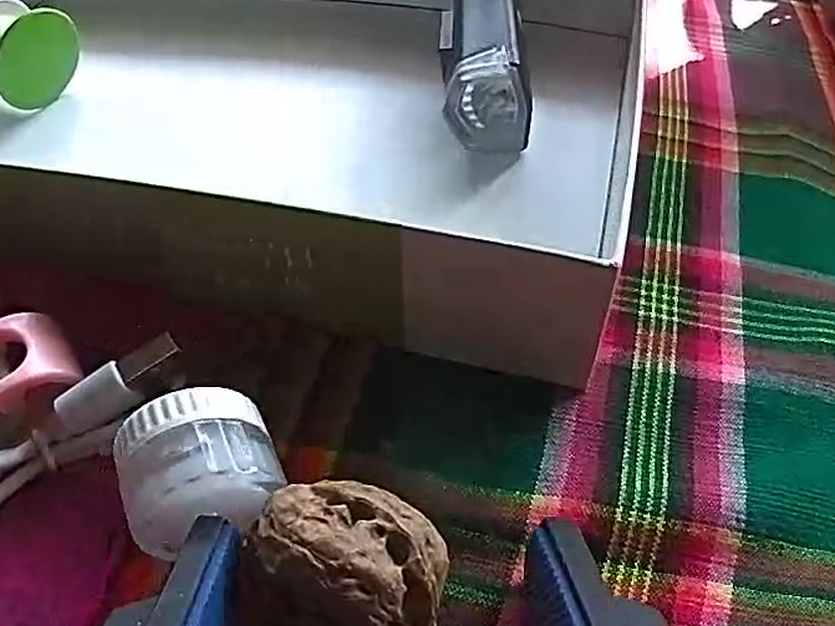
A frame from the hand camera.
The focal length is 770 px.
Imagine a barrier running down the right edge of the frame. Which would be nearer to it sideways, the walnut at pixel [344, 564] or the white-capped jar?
the walnut
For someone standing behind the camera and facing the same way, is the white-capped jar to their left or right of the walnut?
left
